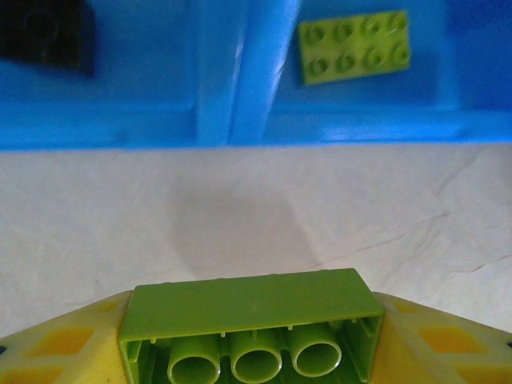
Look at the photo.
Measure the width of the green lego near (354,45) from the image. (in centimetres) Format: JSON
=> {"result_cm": 3.2}
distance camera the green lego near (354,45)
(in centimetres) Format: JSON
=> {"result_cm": 17.1}
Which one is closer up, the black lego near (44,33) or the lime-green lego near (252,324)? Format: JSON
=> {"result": "lime-green lego"}
